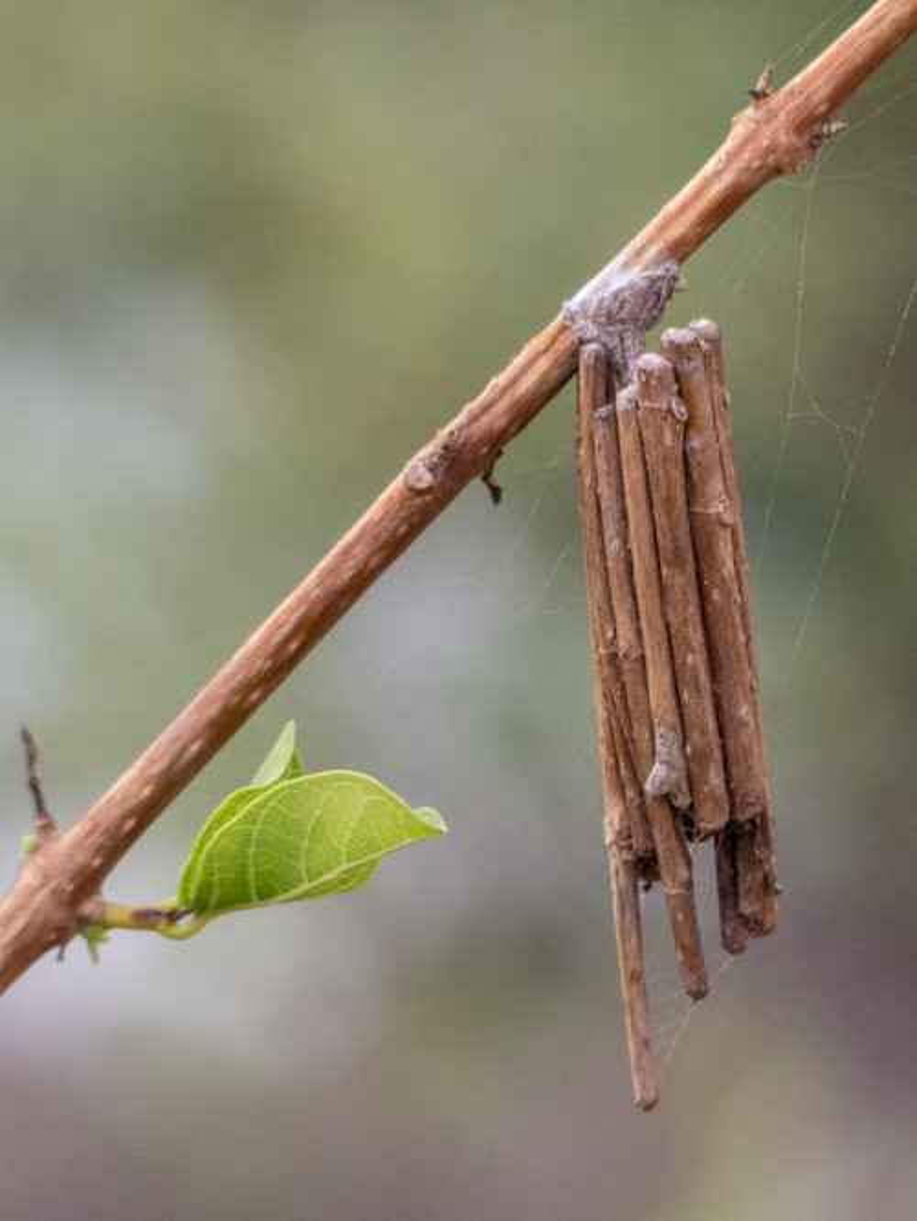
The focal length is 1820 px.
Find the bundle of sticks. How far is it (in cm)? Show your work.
Pixel: (672, 660)
Endpoints: (655, 1100), (666, 330)
Apparent size = √((666 − 655)² + (1100 − 330)²) = 770 px
Actual size ≈ 3.9 cm
Depth = focal length × actual size ÷ apparent size = 1820 × 3.9 ÷ 770 = 9.2 cm
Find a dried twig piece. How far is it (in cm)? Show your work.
Pixel: (611, 747)
Endpoints: (584, 351), (644, 1104)
Apparent size = √((644 − 584)² + (1104 − 351)²) = 755 px
Actual size ≈ 4.0 cm
Depth = focal length × actual size ÷ apparent size = 1820 × 4.0 ÷ 755 = 9.6 cm
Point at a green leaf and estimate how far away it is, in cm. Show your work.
Pixel: (298, 836)
Endpoints: (182, 873), (433, 811)
Apparent size = √((433 − 182)² + (873 − 811)²) = 259 px
Actual size ≈ 1.3 cm
Depth = focal length × actual size ÷ apparent size = 1820 × 1.3 ÷ 259 = 9.1 cm
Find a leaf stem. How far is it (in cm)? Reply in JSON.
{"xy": [154, 919], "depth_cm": 9.5}
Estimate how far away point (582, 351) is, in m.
0.093
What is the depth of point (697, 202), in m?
0.093
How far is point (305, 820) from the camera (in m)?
0.094
